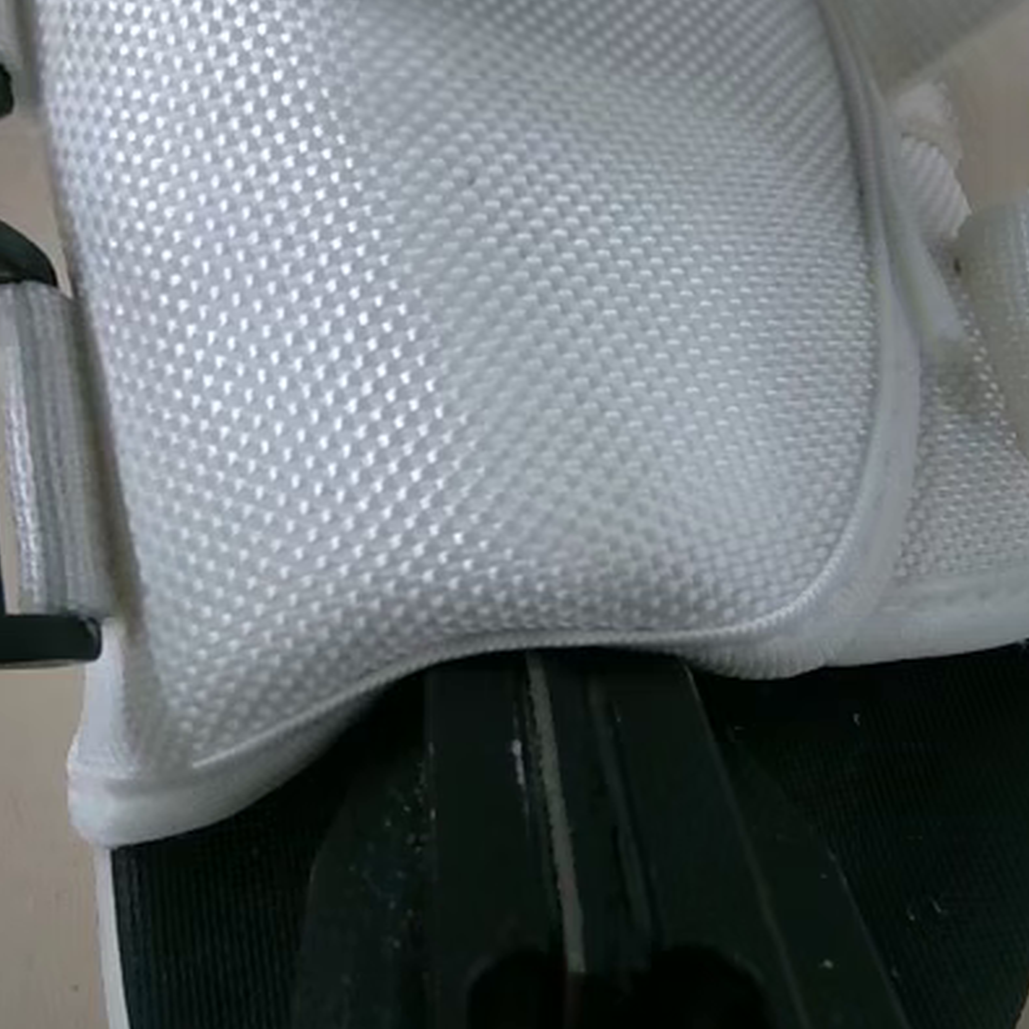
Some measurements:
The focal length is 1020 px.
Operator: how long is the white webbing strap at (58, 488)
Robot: 0.025 meters
